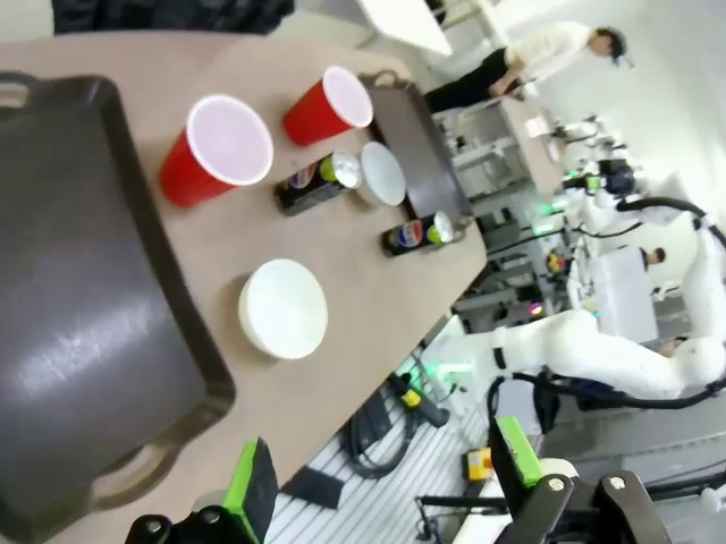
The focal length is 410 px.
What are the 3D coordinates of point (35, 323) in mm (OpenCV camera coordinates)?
(-282, 39, 274)

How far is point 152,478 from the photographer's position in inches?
11.69

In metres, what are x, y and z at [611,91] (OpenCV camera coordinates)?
(2.243, -1.687, 2.960)

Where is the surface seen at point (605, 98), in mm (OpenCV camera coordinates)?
(2193, -1634, 3024)

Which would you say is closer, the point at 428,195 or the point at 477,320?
the point at 428,195

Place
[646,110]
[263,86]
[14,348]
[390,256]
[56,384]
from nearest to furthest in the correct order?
1. [14,348]
2. [56,384]
3. [263,86]
4. [390,256]
5. [646,110]

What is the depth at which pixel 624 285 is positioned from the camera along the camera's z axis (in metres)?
2.25

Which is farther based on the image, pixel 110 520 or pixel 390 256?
pixel 390 256

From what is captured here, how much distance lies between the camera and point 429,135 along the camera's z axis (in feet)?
3.17

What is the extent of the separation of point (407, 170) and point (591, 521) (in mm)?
813

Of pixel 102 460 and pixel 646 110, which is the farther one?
pixel 646 110

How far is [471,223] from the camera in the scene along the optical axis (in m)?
0.98

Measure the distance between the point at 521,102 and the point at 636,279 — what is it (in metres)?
1.34

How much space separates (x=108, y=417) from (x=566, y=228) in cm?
267.8

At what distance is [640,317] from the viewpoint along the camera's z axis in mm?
2122

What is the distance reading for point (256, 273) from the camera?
0.43m

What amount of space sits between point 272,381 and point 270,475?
1.185 ft

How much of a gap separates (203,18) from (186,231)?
0.36 m

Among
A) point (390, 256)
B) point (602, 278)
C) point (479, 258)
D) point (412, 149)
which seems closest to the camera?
point (390, 256)

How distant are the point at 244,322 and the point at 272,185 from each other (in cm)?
21.5

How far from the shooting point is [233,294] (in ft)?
1.50

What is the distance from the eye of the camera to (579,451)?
3.07 m

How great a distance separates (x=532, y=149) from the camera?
2074mm
